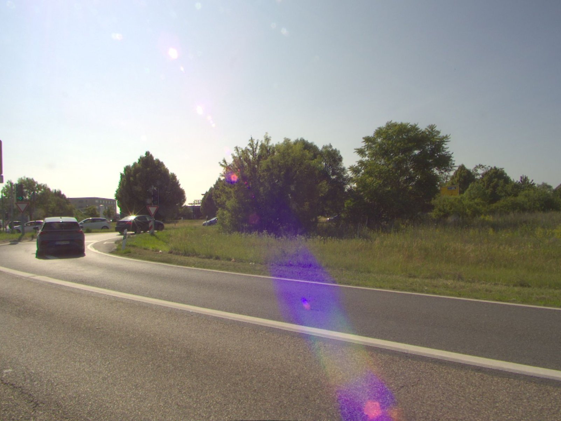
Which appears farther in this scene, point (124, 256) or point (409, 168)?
point (409, 168)

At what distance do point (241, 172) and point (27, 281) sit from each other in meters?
17.5

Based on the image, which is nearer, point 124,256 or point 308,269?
point 308,269

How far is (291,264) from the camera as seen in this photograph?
11353mm

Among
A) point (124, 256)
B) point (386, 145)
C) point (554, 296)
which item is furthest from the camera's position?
point (386, 145)

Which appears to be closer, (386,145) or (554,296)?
(554,296)

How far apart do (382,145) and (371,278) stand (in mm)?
23499

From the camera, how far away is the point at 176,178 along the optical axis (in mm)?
50445

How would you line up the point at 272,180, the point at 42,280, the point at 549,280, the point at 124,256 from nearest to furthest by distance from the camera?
the point at 42,280 → the point at 549,280 → the point at 124,256 → the point at 272,180

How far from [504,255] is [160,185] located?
143 ft

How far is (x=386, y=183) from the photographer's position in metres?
30.4

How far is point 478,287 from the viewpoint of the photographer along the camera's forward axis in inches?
317

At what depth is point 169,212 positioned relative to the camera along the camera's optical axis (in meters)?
49.3

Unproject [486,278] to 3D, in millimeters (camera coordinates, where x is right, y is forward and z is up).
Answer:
(5203, 8971, -1657)

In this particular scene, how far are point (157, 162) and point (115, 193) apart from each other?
7.33 m

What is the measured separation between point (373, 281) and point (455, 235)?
51.0 ft

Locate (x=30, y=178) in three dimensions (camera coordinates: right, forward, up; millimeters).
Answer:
(-44331, 59016, 5438)

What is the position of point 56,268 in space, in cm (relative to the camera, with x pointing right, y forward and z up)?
(-671, 997, -168)

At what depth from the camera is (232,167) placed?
26957mm

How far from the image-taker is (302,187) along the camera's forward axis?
23.7m

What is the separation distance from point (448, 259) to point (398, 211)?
60.4ft

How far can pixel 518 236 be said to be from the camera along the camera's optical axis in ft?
63.0

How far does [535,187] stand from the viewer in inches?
2360
